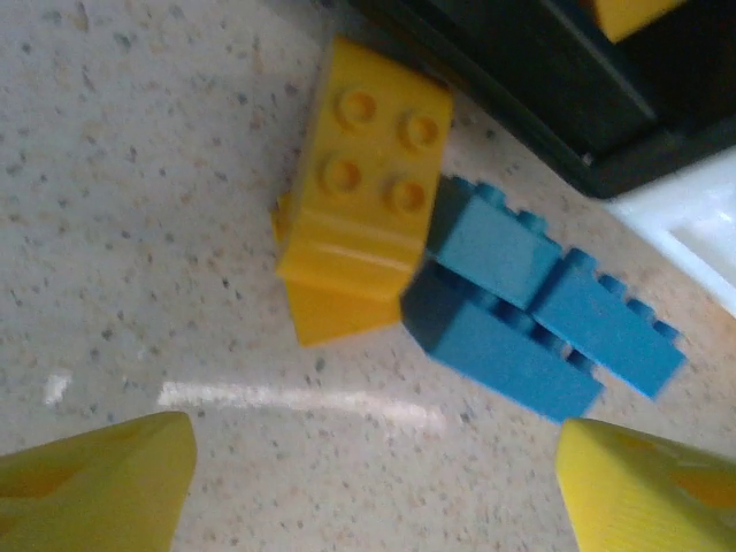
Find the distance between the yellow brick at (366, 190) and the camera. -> 10.2 cm
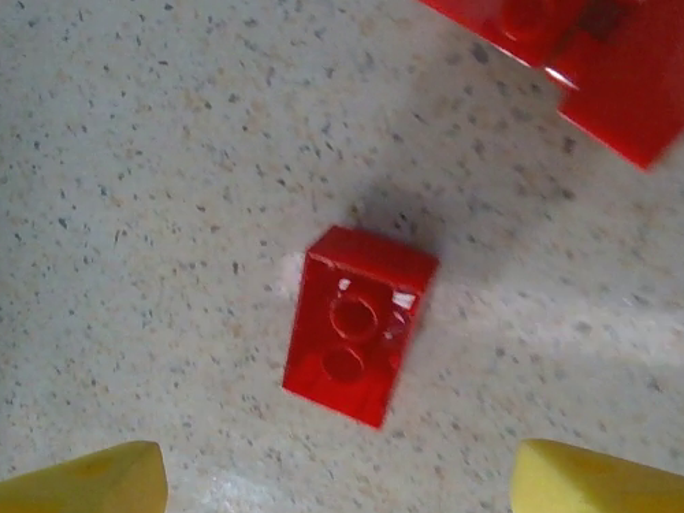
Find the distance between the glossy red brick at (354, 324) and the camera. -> 14.0 cm
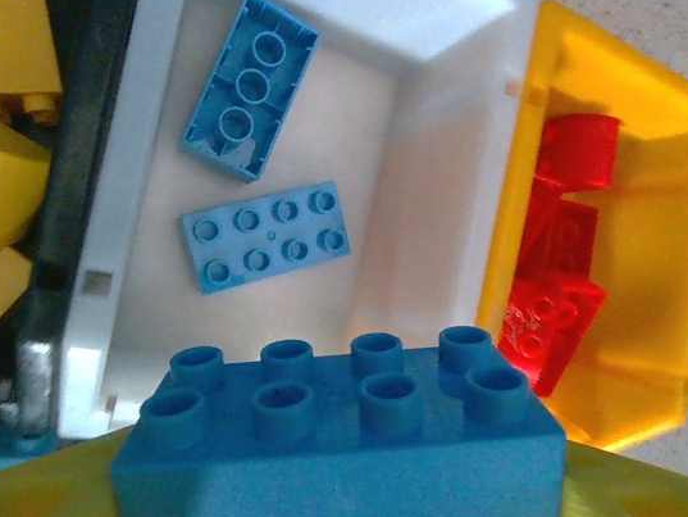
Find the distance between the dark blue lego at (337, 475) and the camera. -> 6.8 cm
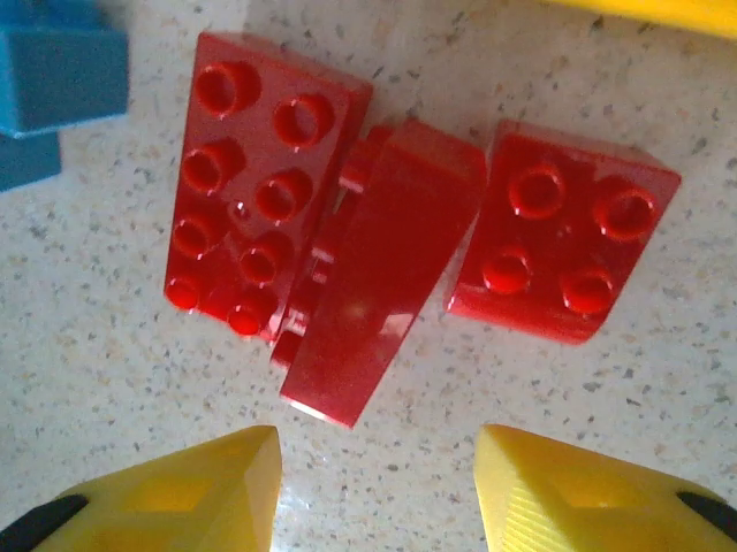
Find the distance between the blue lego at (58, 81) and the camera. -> 9.0 cm
